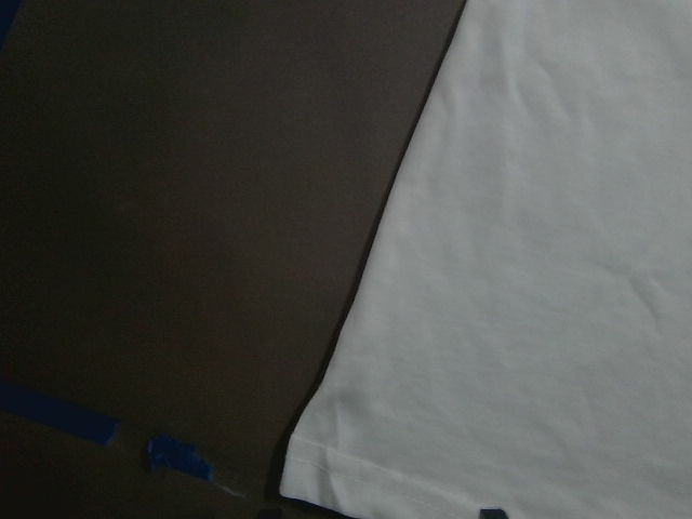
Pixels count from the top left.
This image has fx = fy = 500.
Question: For this image, determine the depth of the point at column 622, row 351. Report lengths in cm. Reply in plain English.
Answer: The point at column 622, row 351 sits about 19.1 cm away.

Question: How far is the point at column 507, row 293 from me, looking through this camera? Report lengths in cm. Reply in plain English.
Answer: Roughly 19.0 cm from the viewpoint.

Question: What's the z-distance of the point at column 522, row 416 from the camera? Report lengths in cm. Reply in plain English.
Answer: The camera is 18.8 cm from the point at column 522, row 416.

Question: Could you estimate how far the point at column 490, row 211 is from the camera? Report lengths in cm. Reply in plain English.
Answer: Roughly 19.1 cm.

Question: Depth of the point at column 408, row 102 from the viewer? Report lengths in cm. Reply in plain English.
Answer: Depth: 19.1 cm.

Question: For this image, determine the depth of the point at column 506, row 331. Report lengths in cm. Reply in plain English.
Answer: Estimated at 18.9 cm.

